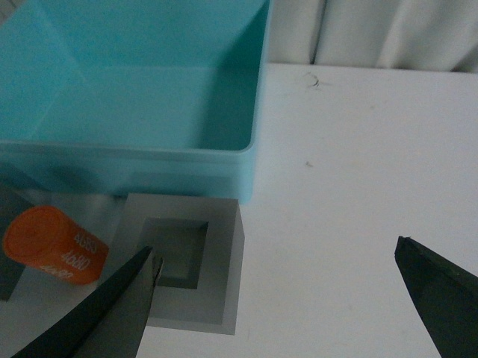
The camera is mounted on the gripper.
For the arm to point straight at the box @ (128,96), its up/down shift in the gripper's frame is 35 mm down.
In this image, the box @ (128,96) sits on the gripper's left.
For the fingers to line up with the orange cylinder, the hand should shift 155 mm left.
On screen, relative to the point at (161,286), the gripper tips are higher.
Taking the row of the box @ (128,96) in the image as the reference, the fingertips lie below it.
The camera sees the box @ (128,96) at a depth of 421 mm.
